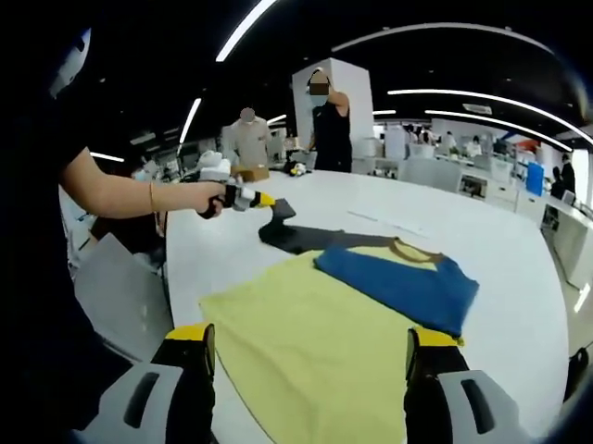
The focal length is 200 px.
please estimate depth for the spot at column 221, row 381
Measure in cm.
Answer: 18.2 cm
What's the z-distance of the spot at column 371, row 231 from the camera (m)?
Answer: 0.505 m
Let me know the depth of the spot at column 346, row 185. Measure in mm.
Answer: 999 mm
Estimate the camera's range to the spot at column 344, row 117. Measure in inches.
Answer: 58.3 in
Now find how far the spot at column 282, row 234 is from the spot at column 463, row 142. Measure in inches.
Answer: 255.2 in
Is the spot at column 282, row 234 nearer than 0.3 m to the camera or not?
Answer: no
